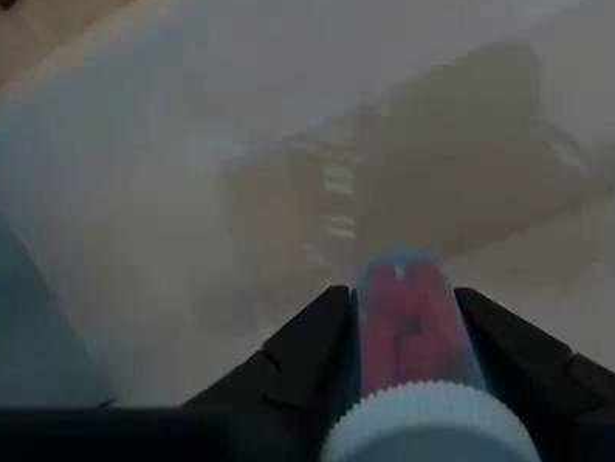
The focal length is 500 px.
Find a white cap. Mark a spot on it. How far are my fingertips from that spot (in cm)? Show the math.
Where the fingertips would meet: at (406, 314), depth ~ 11.0 cm
White cap: at (429, 441), depth ~ 5.1 cm
Ahead = object depth - fingertip depth = 5.1 - 11.0 = -5.9 cm
Right of the fingertips ~ -0.3 cm
Down from the fingertips ~ 0.3 cm
Straight-line distance = sqrt(ahead**2 + right**2 + down**2) = sqrt((-5.9)**2 + (-0.3)**2 + 0.3**2) = 5.9 cm
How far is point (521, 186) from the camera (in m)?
0.13
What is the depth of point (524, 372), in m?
0.07
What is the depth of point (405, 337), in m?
0.07
